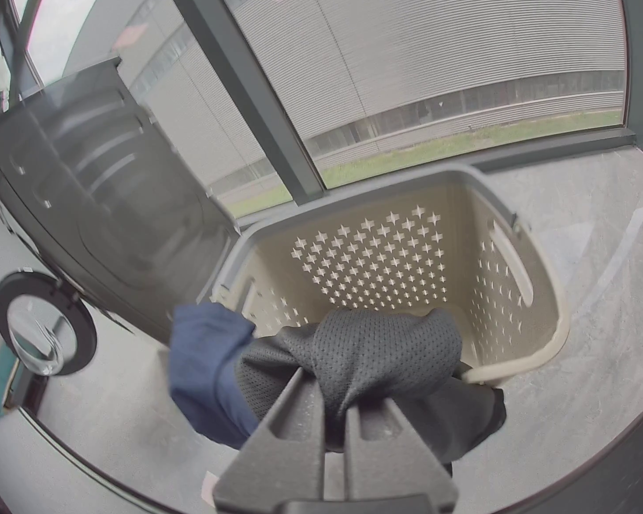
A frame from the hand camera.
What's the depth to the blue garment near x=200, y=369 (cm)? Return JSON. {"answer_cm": 20.8}
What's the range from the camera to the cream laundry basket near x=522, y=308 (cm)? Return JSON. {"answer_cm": 18.4}
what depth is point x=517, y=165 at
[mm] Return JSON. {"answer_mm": 637}
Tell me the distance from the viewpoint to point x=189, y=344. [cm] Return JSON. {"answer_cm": 23.1}
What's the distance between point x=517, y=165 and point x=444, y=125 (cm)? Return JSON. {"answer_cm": 32.2}
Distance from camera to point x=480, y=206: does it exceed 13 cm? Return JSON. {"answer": true}
